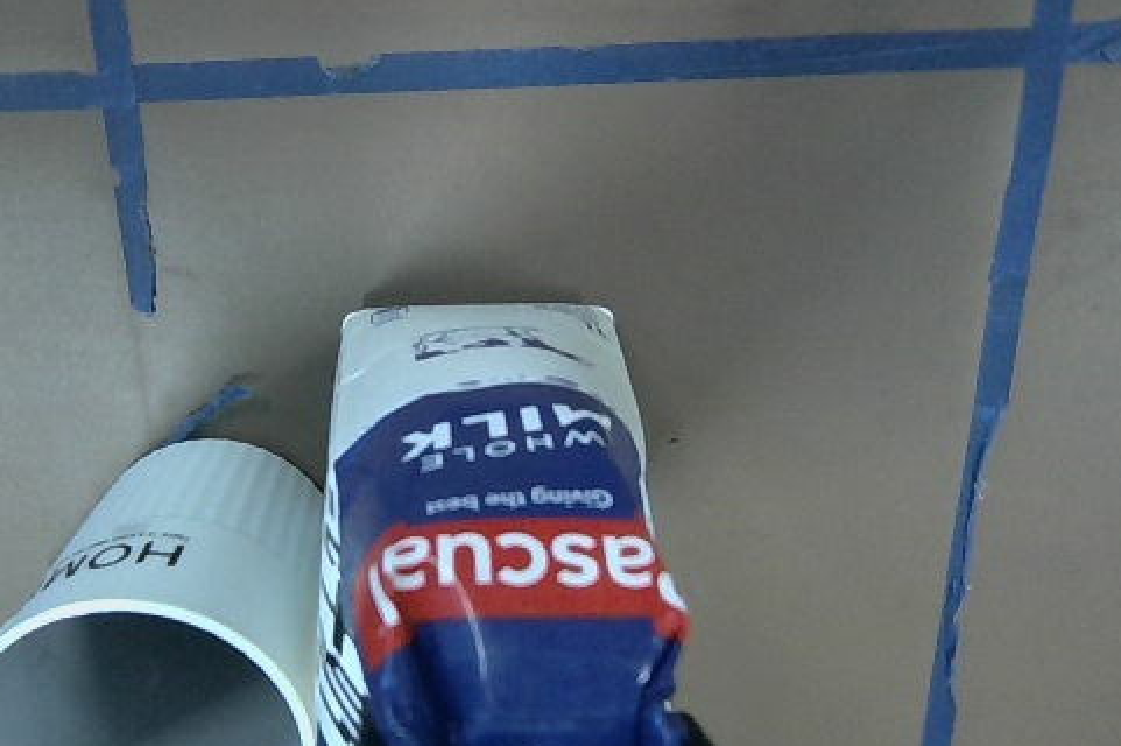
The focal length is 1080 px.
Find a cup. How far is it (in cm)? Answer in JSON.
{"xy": [129, 728], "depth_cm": 30.6}
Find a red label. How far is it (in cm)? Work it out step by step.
Position in the image: (544, 565)
Edge pixels: (355, 599), (666, 571)
Apparent size = √((666 − 355)² + (599 − 571)²) = 312 px
Physical size ≈ 4.5 cm
Distance from the camera = focal length × physical size ÷ apparent size = 1080 × 4.5 ÷ 312 = 15.6 cm
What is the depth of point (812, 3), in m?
0.28
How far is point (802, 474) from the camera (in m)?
0.33
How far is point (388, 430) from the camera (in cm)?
19.5
